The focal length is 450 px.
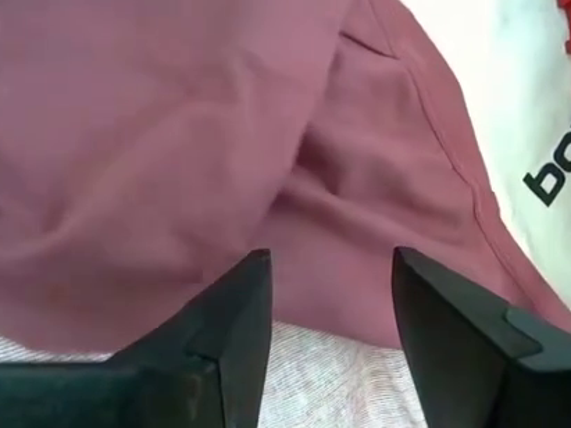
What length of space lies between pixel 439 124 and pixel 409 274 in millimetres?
87

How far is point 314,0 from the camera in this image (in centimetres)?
13.9

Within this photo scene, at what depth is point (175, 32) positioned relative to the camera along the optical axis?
13.5cm

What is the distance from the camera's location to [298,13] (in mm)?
137

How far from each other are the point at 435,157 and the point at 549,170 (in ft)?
0.60

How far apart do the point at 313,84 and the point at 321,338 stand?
0.08 metres

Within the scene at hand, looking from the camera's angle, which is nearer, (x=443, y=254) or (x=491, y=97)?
(x=443, y=254)

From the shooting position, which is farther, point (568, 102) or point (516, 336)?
point (568, 102)

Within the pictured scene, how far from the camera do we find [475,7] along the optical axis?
27.6 centimetres

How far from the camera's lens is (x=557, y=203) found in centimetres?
29.9

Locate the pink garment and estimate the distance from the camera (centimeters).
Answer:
(320, 200), 14.4 centimeters

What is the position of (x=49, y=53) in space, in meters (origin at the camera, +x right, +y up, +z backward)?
(-0.067, 0.045, -0.126)

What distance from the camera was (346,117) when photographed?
147mm

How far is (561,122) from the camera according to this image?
30.0cm

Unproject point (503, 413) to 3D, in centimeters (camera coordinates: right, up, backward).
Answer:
(3.1, -2.8, -6.4)

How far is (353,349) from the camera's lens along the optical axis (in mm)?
158

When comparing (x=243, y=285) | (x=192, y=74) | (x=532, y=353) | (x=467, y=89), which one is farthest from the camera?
(x=467, y=89)

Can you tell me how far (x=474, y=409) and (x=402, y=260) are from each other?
36 mm
